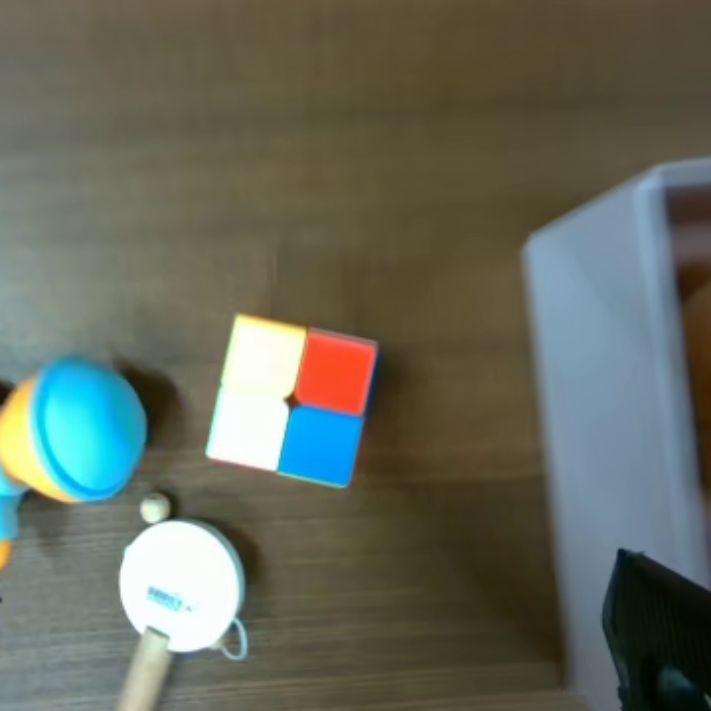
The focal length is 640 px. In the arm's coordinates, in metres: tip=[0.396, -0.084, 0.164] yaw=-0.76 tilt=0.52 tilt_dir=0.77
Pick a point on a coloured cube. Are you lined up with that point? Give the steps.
Coloured cube: at (297, 401)
Going straight down, the gripper lands at: (291, 480)
Offset right in the image ≈ 0.002 m
Offset up in the image ≈ 0.027 m
Image right, in the arm's axes = (cos(yaw), sin(yaw)) = (cos(-0.76), sin(-0.76)) = (0.725, -0.689)
Image up, in the arm's axes = (-sin(yaw), cos(yaw)) = (0.689, 0.725)
Move = offset right * image right + offset up * image up = 0.002 * (0.725, -0.689) + 0.027 * (0.689, 0.725) = (0.020, 0.018) m
New position = tip + move = (0.396, -0.084) + (0.020, 0.018) = (0.416, -0.066) m
Length of the move = sqrt(0.020^2 + 0.018^2) = 0.027 m
Lined up (within 0.02 m)? 0.027 >= 0.02, so no
